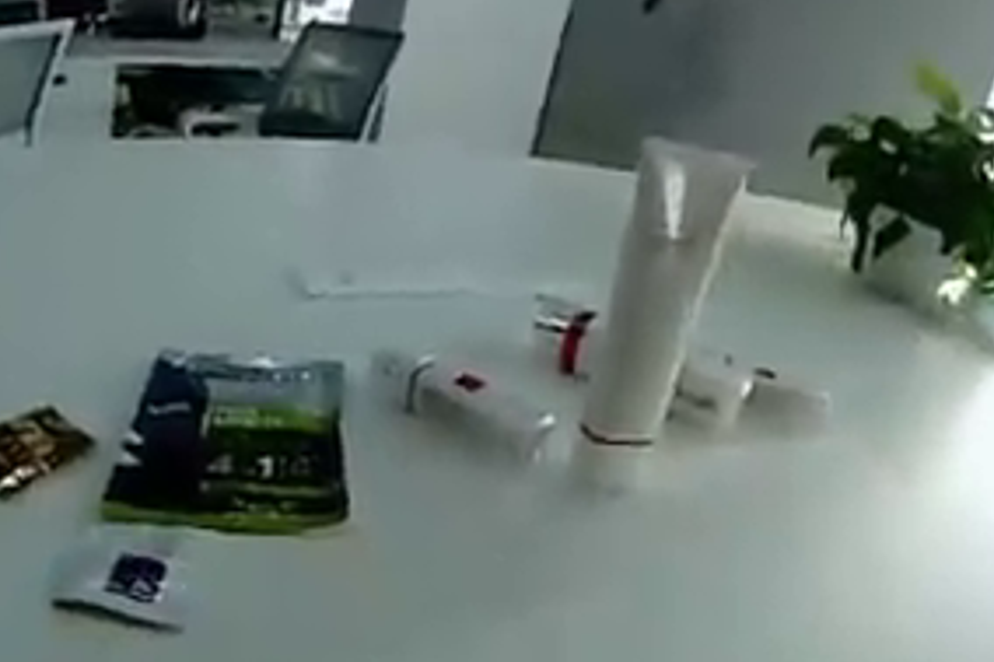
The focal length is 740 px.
Question: If a scanner swept across the photo starting from its right edge, which would it reach first, the green booklet or the smaller white bottle seen at [467, 401]?
A: the green booklet
B: the smaller white bottle
Answer: B

Question: If arms enter from the left and right edges of the photo and the nearer arm always does the grasp, should the right arm take the tall white tube?
A: no
B: yes
Answer: B

Question: If a laser pointer held at the potted plant put its dot on the smaller white bottle seen at [467, 401], in which direction across the image was it shining, left or right?
A: left
B: right
Answer: A

Question: If I poke the left side of the small white packet seen at [124, 586], as seen in the image, does it move closer to the tall white tube?
A: no
B: yes
Answer: B

Question: Looking from the camera, on which side of the potted plant would you fail to find the green booklet, right or left?
A: left
B: right
Answer: B

Question: Looking at this photo's reflection in a mirror, which side of the picture is the small white packet seen at [124, 586] on, right or left?
A: right
B: left
Answer: A

